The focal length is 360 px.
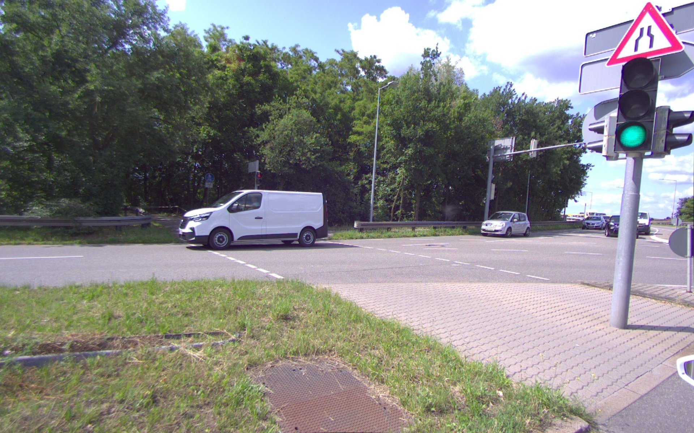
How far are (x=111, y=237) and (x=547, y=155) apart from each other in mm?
31145

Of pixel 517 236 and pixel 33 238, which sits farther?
pixel 517 236

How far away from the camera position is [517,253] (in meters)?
12.2

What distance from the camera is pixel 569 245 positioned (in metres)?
15.6

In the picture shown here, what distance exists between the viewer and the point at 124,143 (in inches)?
577

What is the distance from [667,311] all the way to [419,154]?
21664mm

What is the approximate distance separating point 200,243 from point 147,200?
30299mm

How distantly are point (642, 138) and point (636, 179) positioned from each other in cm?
63

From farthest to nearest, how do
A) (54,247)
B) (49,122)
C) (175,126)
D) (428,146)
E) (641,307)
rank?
(428,146)
(175,126)
(49,122)
(54,247)
(641,307)

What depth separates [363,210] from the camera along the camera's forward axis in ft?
79.5

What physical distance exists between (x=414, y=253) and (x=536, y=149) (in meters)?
23.2

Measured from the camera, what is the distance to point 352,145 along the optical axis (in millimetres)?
35236

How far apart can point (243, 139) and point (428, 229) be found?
44.8ft

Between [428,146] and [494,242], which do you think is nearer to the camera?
[494,242]

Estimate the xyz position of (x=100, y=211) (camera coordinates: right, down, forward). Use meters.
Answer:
(-10.12, -0.31, 14.45)

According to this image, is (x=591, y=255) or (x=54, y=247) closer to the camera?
(x=54, y=247)

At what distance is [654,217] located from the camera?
73855mm

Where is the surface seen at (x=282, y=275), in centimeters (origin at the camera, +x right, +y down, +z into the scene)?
(-114, 92, 603)

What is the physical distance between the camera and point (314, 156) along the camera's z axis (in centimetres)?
1931

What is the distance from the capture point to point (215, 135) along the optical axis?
2126 centimetres

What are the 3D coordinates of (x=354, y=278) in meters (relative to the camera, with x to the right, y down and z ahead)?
(0.09, 1.11, 6.90)

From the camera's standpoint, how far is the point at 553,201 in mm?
49805

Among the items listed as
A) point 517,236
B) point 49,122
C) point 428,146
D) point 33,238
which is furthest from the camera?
point 428,146
